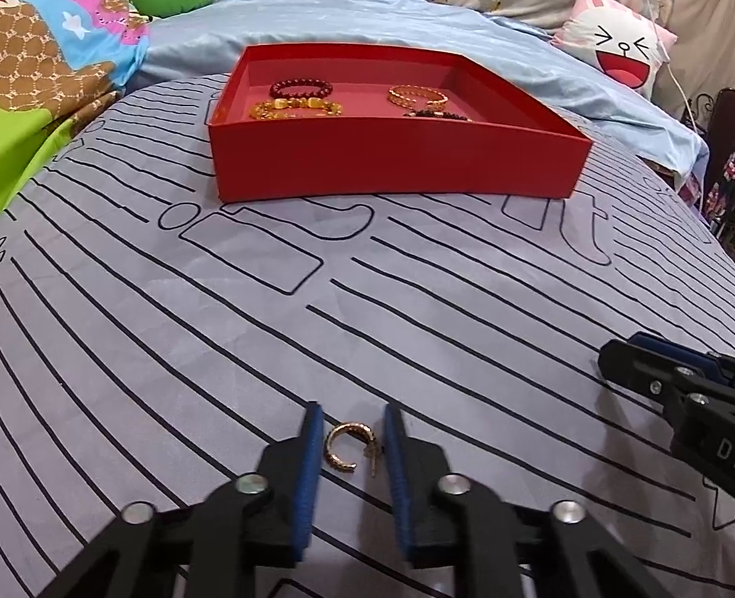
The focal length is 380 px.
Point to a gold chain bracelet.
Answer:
[418,95]

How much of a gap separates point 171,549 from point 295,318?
0.106 metres

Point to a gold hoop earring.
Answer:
(346, 447)

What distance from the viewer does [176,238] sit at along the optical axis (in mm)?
179

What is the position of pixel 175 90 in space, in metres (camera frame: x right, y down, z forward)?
(-0.220, -0.246, 0.352)

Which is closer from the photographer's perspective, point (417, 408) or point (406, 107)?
point (417, 408)

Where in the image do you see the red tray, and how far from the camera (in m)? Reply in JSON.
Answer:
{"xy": [389, 172], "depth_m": 0.207}

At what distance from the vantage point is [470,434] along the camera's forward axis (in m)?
0.128

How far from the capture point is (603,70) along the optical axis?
86.0cm

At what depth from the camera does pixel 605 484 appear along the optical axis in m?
0.115

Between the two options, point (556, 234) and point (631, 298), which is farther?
point (556, 234)

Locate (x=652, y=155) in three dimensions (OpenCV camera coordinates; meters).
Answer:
(0.555, -0.283, 0.543)

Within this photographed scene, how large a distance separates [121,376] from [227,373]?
0.046m

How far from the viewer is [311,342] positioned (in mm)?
147

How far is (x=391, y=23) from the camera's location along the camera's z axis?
58.7 centimetres

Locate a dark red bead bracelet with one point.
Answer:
(301, 87)

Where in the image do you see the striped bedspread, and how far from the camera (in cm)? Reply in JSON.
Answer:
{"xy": [229, 345], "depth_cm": 14.2}

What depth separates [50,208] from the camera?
191 mm

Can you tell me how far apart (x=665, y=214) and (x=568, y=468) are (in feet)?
0.971

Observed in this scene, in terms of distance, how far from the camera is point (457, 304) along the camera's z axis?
16.9 cm

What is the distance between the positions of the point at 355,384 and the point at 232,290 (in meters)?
0.069
